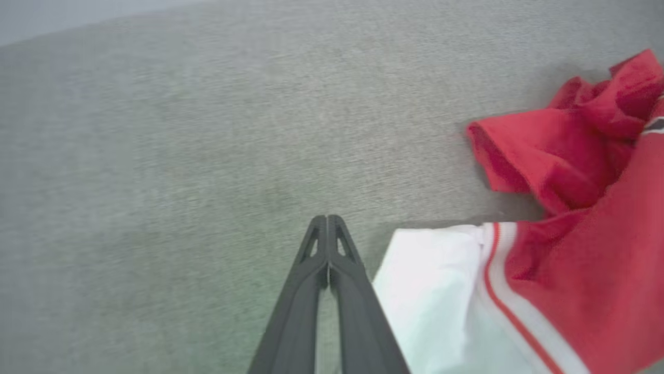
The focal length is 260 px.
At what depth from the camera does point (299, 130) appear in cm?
18.1

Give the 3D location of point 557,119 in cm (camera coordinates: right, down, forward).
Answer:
(15.4, -4.0, 16.6)

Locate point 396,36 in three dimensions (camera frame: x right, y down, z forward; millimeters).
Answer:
(55, -119, 211)

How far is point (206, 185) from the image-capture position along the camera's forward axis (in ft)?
0.557

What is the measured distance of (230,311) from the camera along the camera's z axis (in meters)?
0.150

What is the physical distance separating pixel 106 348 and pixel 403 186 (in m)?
0.207

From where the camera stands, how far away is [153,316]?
149 millimetres

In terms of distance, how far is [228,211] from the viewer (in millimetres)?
165

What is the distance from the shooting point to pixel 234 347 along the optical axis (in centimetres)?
14.5

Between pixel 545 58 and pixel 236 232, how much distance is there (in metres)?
0.290

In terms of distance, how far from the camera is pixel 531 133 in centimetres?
16.7

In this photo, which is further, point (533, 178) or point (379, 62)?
point (379, 62)

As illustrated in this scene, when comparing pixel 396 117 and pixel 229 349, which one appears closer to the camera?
pixel 229 349

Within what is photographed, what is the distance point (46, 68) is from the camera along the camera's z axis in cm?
19.4

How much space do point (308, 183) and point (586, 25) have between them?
12.62 inches

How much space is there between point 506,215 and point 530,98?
0.339 ft

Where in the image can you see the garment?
[570,249]
